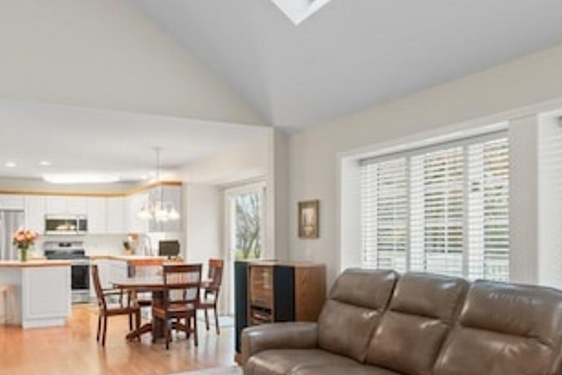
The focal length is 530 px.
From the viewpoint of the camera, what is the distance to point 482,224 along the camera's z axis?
373 cm

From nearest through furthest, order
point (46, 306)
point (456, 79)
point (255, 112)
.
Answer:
point (456, 79) → point (255, 112) → point (46, 306)

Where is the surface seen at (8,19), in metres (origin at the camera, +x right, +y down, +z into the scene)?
(-2.21, -1.34, 4.47)

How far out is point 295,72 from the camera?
15.3ft

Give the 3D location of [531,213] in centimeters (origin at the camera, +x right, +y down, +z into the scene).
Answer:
(154, 17, 323)

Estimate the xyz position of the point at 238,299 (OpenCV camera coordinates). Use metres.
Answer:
(-0.44, 1.20, 5.54)

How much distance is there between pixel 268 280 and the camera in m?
5.03

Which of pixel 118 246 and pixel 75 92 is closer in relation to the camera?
pixel 75 92

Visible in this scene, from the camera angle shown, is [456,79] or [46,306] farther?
[46,306]

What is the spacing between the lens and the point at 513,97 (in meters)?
3.38

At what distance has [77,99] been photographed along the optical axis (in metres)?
4.69

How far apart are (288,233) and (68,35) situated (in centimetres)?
280

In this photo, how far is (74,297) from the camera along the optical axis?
31.8 feet

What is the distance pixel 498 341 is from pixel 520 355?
159 millimetres

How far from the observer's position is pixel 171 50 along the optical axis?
5.14 m

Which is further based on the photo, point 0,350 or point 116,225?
point 116,225

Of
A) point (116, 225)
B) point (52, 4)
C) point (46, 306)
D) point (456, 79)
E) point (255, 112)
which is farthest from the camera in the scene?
point (116, 225)

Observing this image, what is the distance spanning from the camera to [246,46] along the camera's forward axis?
4.67 meters

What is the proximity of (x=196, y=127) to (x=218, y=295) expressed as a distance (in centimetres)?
279

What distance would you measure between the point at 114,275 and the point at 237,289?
479cm

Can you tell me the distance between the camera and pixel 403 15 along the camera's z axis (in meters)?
3.52

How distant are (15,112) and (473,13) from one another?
3880mm

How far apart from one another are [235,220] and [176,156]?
132 cm
